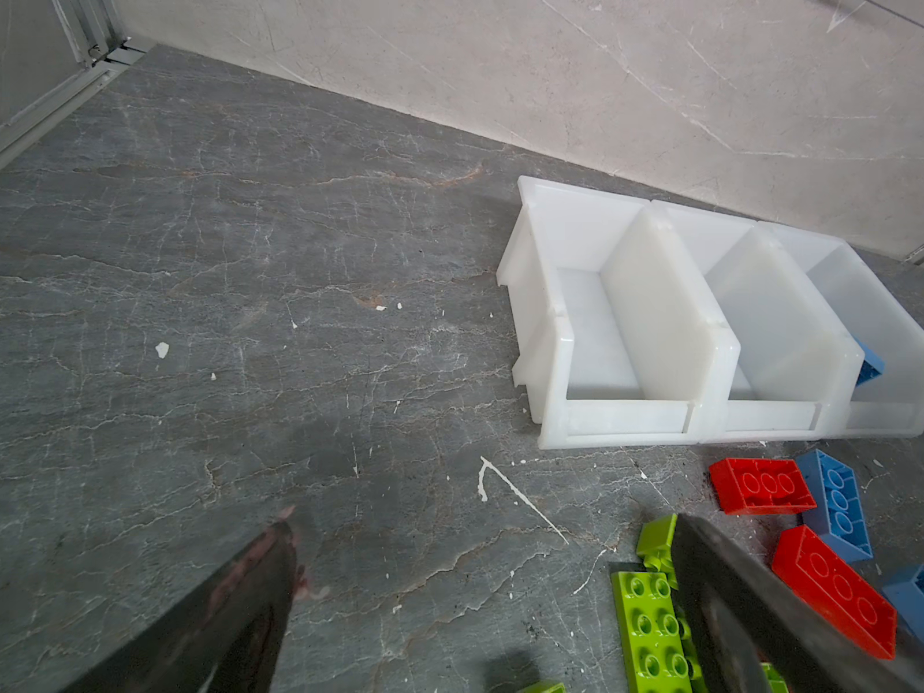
(1) If a bug swapped left and right in a detector, which object would it wrongly call the right one, the blue rectangular plastic brick at (834, 521) or the green brick at (658, 670)?
Solution: the green brick
(2) To drag a cursor across this photo from the green brick at (658, 670) to the blue rectangular plastic brick at (834, 521), which way would you move the mouse, right or left?
Solution: right
(3) In a NumPy image array indexed as img[row, col] with row 0 at the top, is the row index of the green brick at (658, 670) larger than that of the blue rectangular plastic brick at (834, 521)?
Solution: yes
